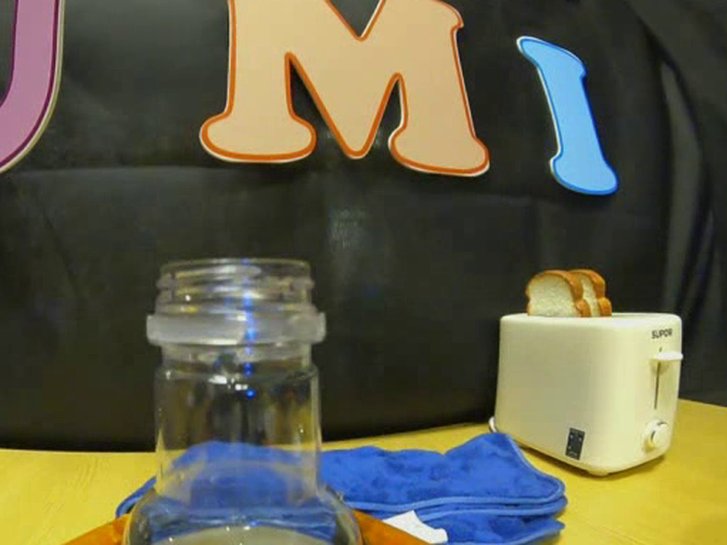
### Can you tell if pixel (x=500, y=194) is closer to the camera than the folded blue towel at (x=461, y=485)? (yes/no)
No.

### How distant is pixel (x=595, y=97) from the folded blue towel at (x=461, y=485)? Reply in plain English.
Taking depth into account, the folded blue towel at (x=461, y=485) and pixel (x=595, y=97) are 697 mm apart.

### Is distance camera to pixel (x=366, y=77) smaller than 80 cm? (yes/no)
Yes.

